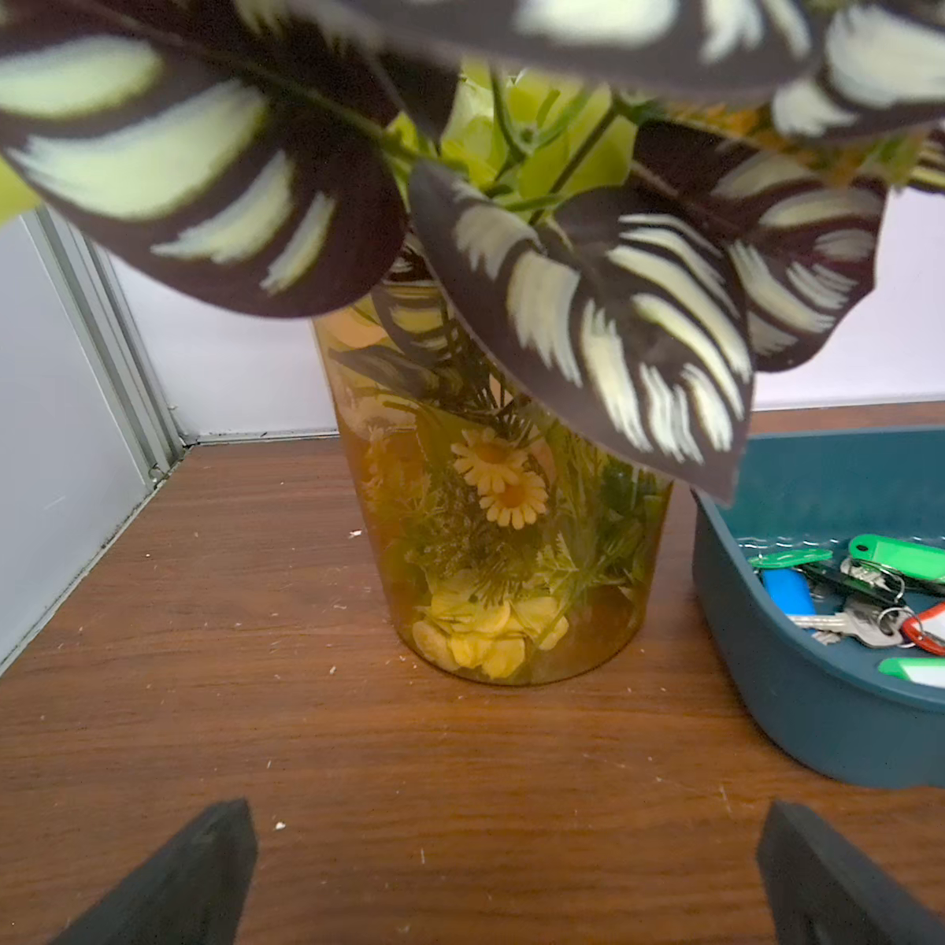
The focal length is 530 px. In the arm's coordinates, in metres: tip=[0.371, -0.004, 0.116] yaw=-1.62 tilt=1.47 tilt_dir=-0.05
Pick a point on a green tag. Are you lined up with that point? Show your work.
Green tag: at (921, 562)
Going straight down, the gripper lands: below the image
Offset right in the image ≈ 0.223 m
Offset up in the image ≈ 0.171 m
Image right, in the arm's axes = (cos(yaw), sin(yaw)) = (cos(-1.62), sin(-1.62)) = (-0.049, -0.999)
Image up, in the arm's axes = (-sin(yaw), cos(yaw)) = (0.999, -0.049)
Move = offset right × image right + offset up × image up = 0.223 × (-0.049, -0.999) + 0.171 × (0.999, -0.049) = (0.160, -0.231) m
Target = tip + move = (0.371, -0.004) + (0.160, -0.231) = (0.531, -0.235) m
Distance to move = √(0.160² + (-0.231)²) = 0.281 m
Lined up (within 0.02 m)? 0.281 ≥ 0.02, so no
